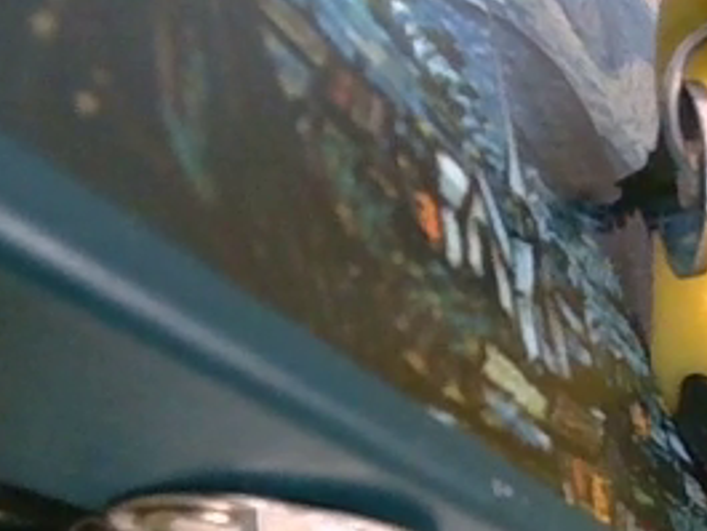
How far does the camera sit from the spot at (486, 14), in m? 0.075 m
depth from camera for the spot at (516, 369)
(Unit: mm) 59 mm
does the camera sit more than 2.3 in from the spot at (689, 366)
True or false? True
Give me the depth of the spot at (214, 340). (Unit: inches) 1.5 in
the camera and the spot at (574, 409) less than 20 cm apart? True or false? True
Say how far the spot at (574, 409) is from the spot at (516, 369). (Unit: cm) 0.9 cm
